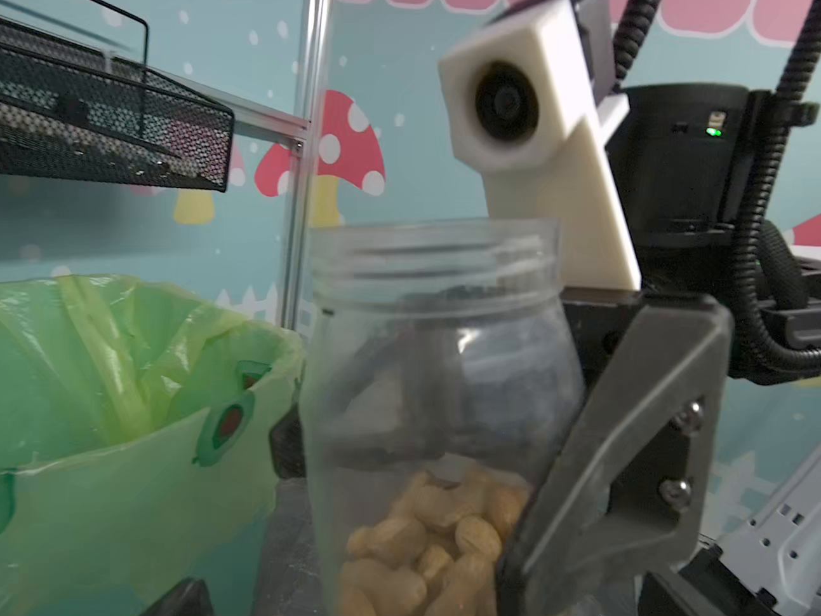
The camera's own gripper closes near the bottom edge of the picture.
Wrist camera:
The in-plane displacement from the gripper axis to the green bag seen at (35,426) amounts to 265 mm left and 80 mm down.
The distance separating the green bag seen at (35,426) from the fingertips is 331 mm.
